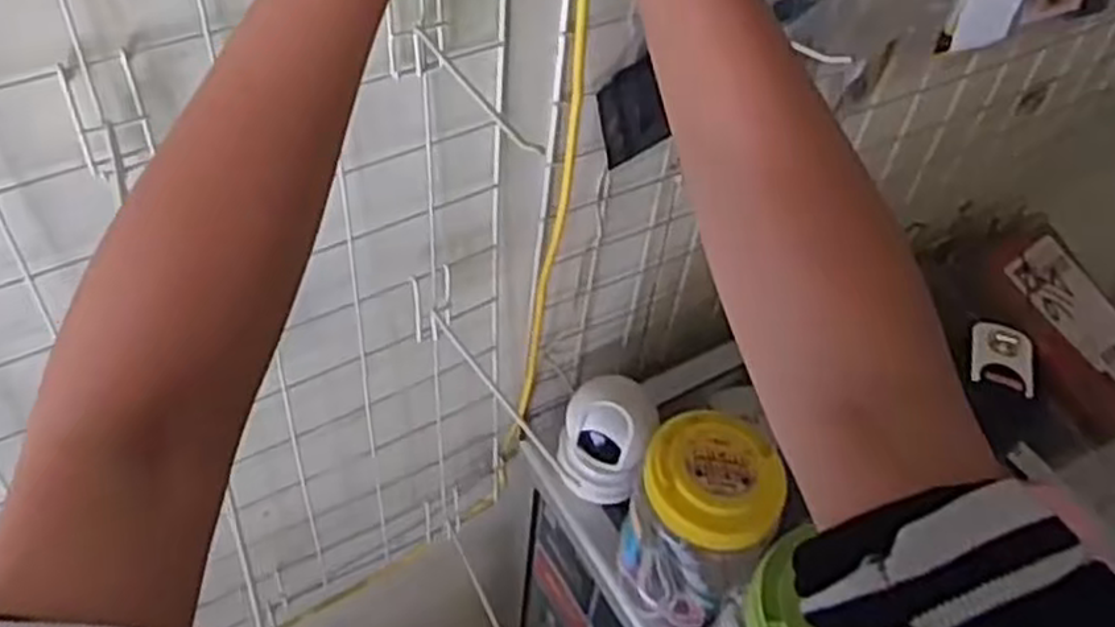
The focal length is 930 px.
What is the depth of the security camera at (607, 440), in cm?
76.1
